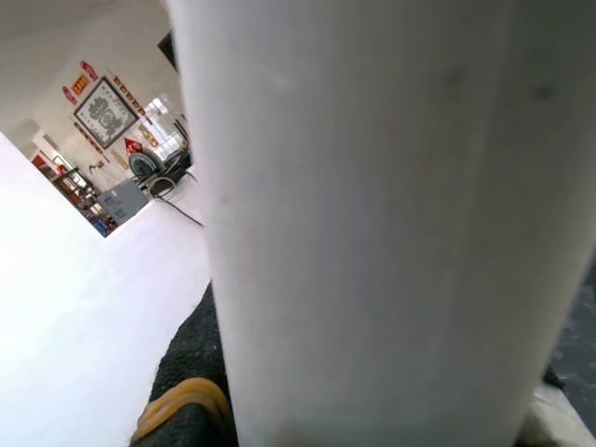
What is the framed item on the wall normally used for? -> It is normally used for decorating a wall.
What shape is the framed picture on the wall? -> It is roughly square.
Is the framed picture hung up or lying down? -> Hung up on the wall
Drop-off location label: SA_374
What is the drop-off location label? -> The drop-off location label is SA_374.
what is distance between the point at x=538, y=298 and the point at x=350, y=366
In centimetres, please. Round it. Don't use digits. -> Three centimetres.
